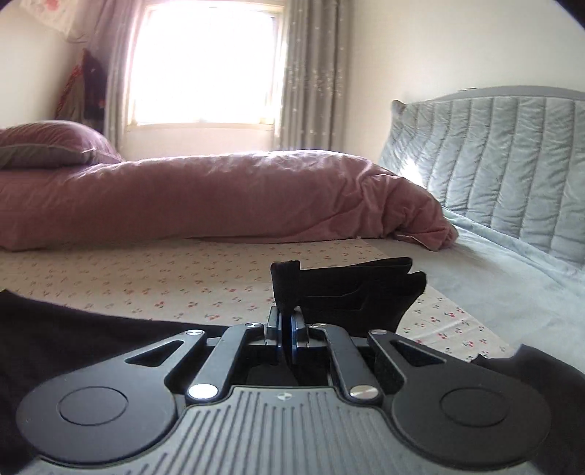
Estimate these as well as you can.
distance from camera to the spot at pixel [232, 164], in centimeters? 61.1 centimeters
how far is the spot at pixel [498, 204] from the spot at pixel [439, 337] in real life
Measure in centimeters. 75.9 centimeters
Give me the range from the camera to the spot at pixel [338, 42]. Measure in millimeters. 1969 millimeters
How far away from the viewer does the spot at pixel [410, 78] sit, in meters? 1.324 meters
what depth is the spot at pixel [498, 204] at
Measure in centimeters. 72.8 centimeters
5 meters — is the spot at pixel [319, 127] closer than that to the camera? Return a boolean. true
